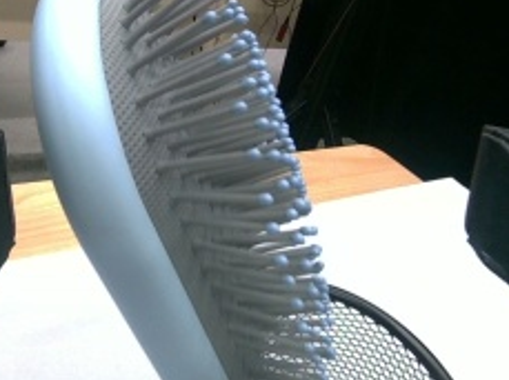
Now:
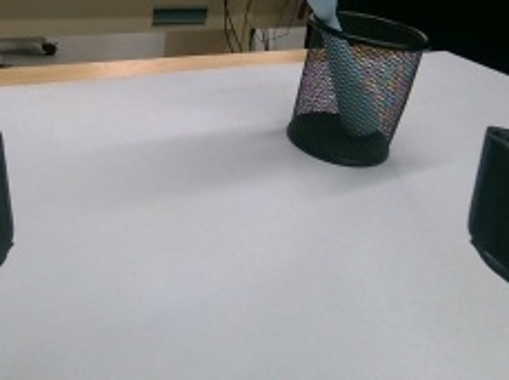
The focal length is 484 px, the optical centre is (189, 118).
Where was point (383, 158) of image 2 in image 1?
out of view
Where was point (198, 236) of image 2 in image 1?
out of view
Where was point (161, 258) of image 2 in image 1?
out of view
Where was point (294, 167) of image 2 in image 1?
out of view
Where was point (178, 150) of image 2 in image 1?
out of view
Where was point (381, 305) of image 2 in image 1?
out of view
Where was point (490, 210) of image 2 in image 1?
on the gripper
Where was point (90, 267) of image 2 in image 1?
out of view
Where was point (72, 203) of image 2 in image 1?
out of view
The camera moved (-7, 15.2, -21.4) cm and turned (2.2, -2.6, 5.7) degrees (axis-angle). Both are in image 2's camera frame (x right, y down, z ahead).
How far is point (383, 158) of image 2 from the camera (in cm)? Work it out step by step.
Match in image 1: out of view, so can't triangulate
Estimated depth ≈ 37.4 cm
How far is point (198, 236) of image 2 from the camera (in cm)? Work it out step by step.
Match in image 1: out of view, so can't triangulate
Estimated depth ≈ 27.0 cm
